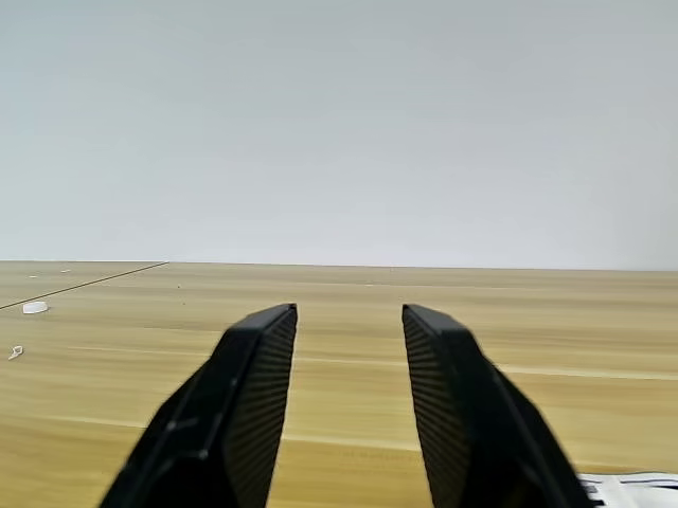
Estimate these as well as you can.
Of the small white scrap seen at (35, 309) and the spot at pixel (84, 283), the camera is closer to the small white scrap seen at (35, 309).
